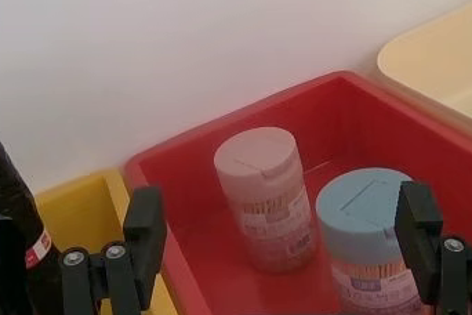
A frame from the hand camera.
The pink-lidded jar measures 46 mm across.
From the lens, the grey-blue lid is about 245 mm away.
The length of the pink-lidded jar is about 91 mm.
